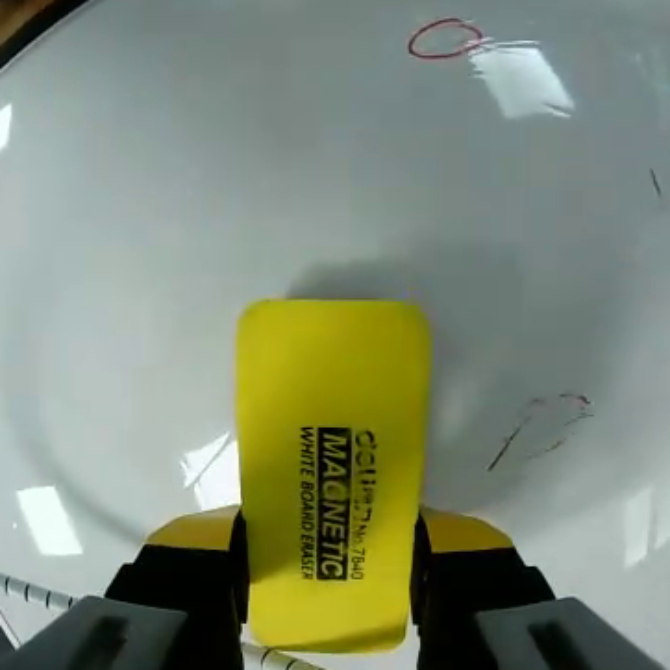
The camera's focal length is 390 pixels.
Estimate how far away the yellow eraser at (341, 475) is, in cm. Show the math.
Physical size ~ 4.7 cm
Edges: (241, 475), (421, 475)
Size in the image = 421 - 241 = 180 px
Depth = focal length * physical size / size in the image = 390 * 4.7 / 180 = 10.2 cm
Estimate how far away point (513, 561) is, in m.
0.074
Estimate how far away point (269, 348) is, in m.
0.099
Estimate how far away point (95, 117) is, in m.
0.136
